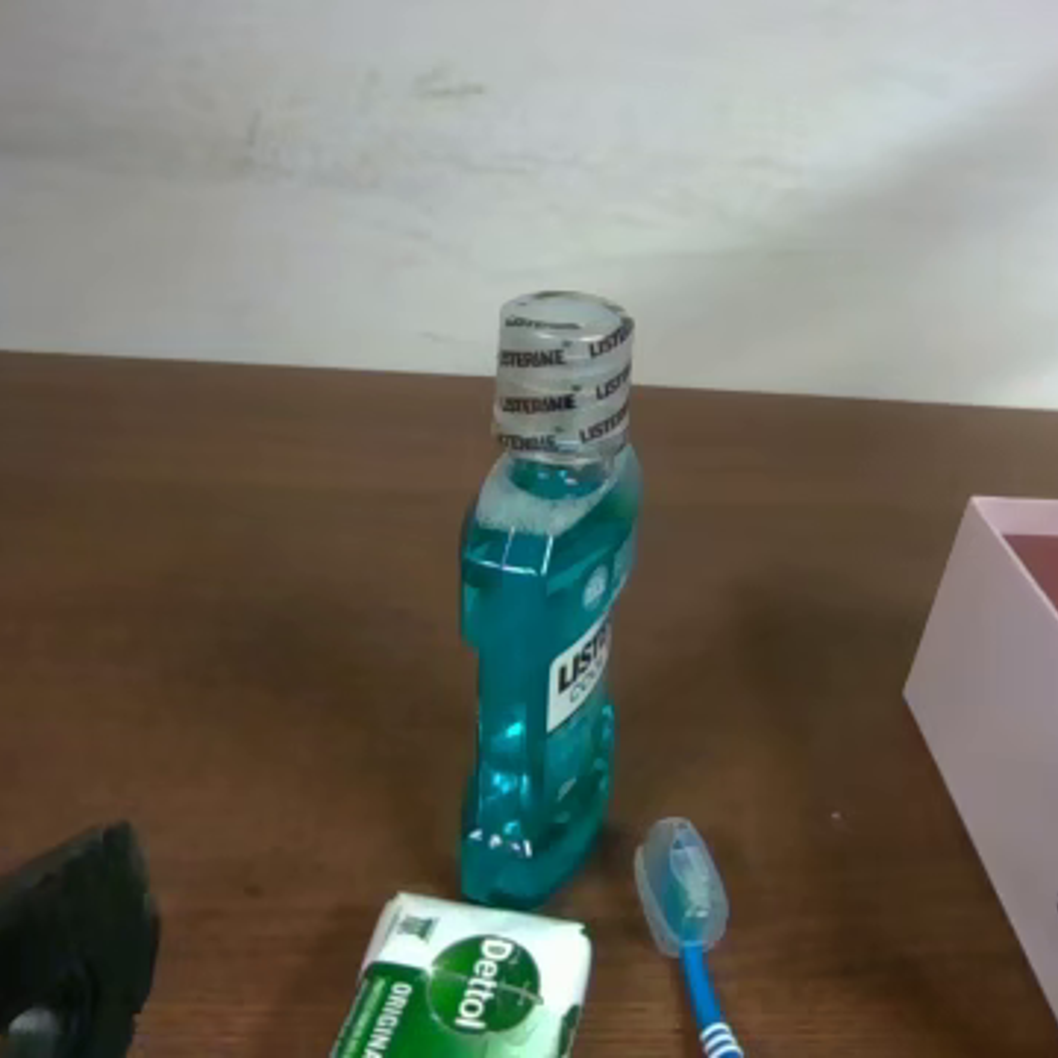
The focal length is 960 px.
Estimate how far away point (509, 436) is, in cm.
22.4
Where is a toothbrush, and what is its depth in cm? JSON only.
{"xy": [674, 877], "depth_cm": 27.6}
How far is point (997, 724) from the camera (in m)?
0.322
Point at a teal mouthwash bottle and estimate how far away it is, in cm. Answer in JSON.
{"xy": [551, 518], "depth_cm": 22.2}
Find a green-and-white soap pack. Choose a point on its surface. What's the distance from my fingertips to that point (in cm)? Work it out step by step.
Where the fingertips would meet: at (614, 869), depth ≈ 9.5 cm
Green-and-white soap pack: at (474, 974), depth ≈ 23.1 cm
Ahead = object depth - fingertip depth = 23.1 - 9.5 = 13.6 cm
Right of the fingertips ≈ -3.5 cm
Down from the fingertips ≈ 7.4 cm
Straight-line distance = √(ahead² + right² + down²) = √(13.6² + (-3.5)² + 7.4²) = 15.9 cm
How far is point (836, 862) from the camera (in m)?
0.310
